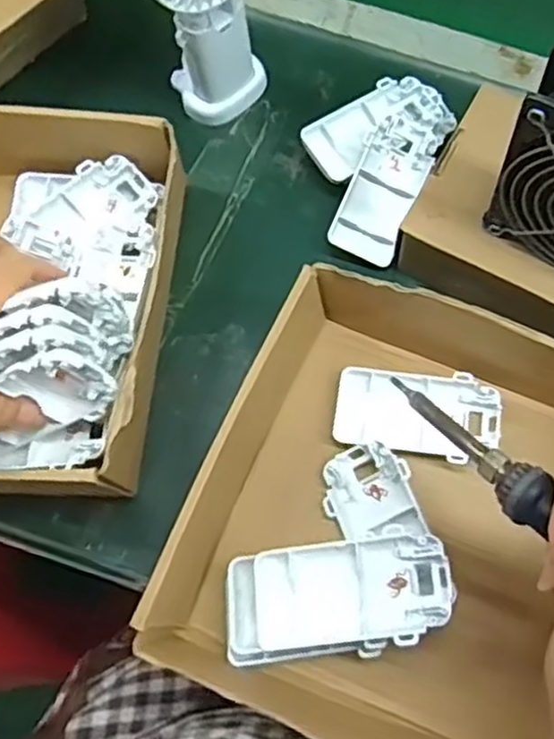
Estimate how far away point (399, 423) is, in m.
0.41
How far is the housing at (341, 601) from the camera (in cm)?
35.4
